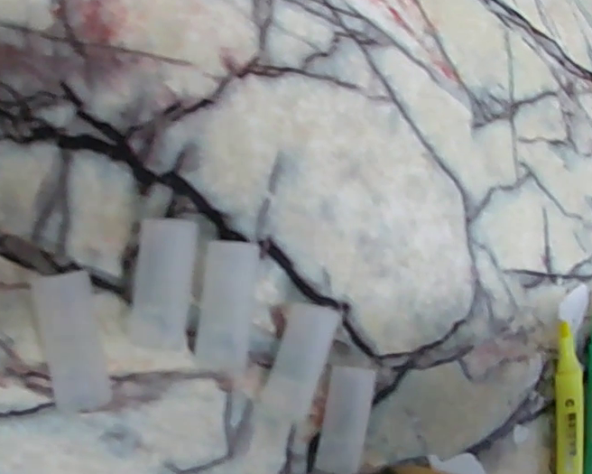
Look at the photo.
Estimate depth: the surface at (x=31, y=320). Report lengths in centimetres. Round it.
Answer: 15 cm.
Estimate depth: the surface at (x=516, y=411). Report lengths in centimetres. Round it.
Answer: 26 cm.
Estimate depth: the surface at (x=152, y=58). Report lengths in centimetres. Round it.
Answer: 17 cm.
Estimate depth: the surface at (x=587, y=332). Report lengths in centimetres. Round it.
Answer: 31 cm.
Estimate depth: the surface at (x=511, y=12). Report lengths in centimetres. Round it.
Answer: 28 cm.
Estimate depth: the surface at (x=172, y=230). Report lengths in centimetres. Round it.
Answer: 17 cm.
